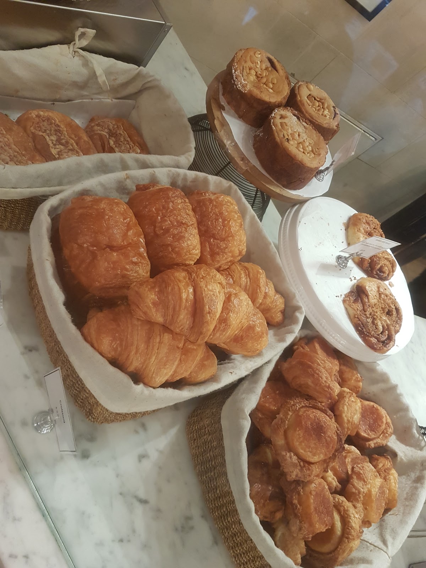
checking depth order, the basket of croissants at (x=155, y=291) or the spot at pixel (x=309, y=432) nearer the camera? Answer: the basket of croissants at (x=155, y=291)
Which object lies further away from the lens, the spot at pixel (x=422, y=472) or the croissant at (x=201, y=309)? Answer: the spot at pixel (x=422, y=472)
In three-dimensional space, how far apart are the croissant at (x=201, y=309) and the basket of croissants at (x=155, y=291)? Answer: 5.1 centimeters
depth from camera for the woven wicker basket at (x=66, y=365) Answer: 56.4 centimeters
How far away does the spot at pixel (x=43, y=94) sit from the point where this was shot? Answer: 77.0 centimeters
